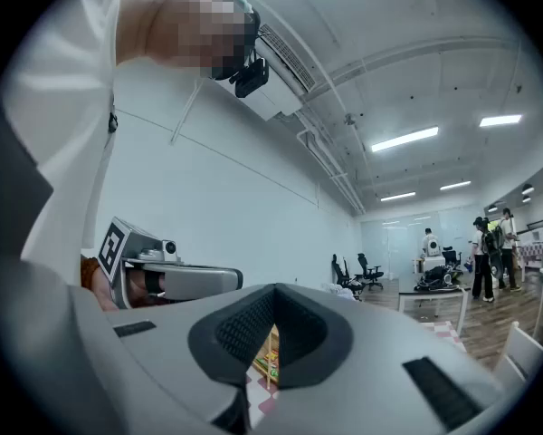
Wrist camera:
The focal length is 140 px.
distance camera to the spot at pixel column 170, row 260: 0.6 ft
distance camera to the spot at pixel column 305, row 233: 7.0 ft
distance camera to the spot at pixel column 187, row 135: 3.3 ft
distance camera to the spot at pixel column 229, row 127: 4.4 ft
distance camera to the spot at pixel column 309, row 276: 6.8 ft
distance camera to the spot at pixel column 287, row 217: 6.1 ft
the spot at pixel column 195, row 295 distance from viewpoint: 0.4 ft
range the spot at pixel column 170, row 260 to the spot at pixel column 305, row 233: 6.9 ft
